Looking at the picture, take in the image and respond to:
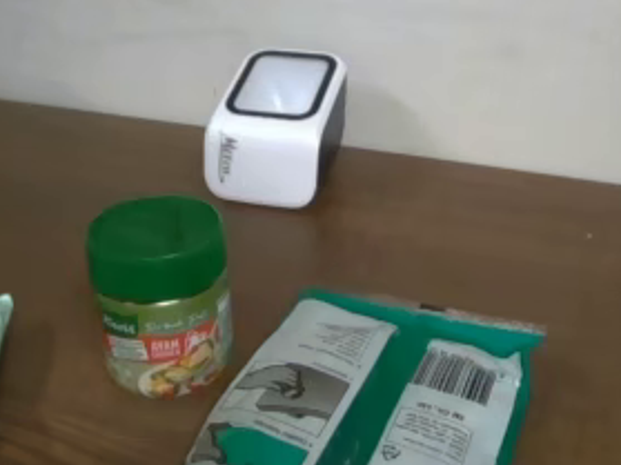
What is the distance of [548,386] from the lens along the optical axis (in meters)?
0.376

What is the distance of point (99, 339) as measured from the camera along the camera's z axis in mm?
411

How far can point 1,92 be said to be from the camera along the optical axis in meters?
0.778

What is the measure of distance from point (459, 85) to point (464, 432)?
1.159 feet

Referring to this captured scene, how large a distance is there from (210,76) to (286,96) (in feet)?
0.483

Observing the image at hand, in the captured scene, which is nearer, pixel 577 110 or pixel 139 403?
pixel 139 403

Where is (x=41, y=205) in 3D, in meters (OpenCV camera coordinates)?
(-0.208, -0.021, 0.557)

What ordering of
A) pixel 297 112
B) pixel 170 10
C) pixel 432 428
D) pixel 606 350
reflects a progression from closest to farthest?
1. pixel 432 428
2. pixel 606 350
3. pixel 297 112
4. pixel 170 10

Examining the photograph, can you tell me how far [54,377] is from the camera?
1.254 feet

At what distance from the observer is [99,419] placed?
13.97 inches

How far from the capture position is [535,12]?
0.553 metres

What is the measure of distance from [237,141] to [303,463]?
0.961 ft

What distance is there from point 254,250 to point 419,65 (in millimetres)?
226

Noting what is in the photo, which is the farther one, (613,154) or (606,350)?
(613,154)

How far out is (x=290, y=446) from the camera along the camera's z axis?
30.9 centimetres

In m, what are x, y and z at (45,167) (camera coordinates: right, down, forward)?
(-0.228, -0.056, 0.621)

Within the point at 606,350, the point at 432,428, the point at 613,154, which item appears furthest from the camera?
the point at 613,154

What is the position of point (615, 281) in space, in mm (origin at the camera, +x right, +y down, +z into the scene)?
(196, 32, 463)

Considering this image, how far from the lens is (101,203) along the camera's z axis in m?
0.561

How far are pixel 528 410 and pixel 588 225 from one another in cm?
21.7

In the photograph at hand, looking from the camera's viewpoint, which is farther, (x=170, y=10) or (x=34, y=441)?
(x=170, y=10)

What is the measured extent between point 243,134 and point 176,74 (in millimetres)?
192

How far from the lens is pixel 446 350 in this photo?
0.370 meters
